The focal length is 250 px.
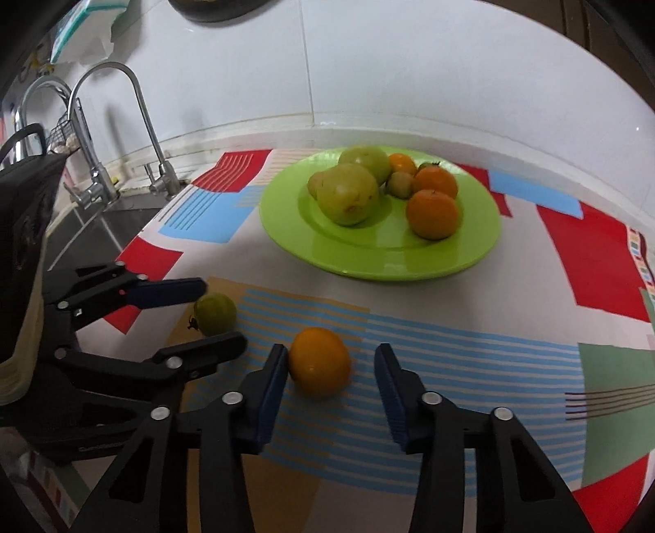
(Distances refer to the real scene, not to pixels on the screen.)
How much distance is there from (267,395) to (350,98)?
0.329 meters

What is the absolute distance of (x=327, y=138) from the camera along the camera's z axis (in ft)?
0.976

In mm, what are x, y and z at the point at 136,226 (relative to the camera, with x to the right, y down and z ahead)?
(-311, -89, 307)

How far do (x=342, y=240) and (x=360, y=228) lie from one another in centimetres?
2.0

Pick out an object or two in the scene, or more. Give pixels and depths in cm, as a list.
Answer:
- curved tap (147, 124): 23.7 cm
- green plate (471, 254): 15.6 cm
- orange fruit (320, 362): 10.9 cm
- small green fruit (216, 314): 13.7 cm

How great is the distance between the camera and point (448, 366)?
0.126 m

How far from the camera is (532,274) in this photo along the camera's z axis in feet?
0.532

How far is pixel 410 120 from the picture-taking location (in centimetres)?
26.0

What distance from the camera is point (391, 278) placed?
0.150 meters

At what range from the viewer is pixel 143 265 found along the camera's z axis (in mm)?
202

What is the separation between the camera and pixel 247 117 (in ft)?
1.013

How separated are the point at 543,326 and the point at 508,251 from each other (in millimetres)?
77

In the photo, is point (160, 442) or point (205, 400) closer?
point (160, 442)

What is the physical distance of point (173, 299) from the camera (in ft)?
0.475

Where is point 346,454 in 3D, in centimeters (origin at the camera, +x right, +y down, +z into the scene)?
(0.7, 8.4, 10.2)

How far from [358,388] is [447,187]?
0.170 metres

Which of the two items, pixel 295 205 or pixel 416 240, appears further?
pixel 295 205

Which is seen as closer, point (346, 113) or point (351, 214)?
point (351, 214)
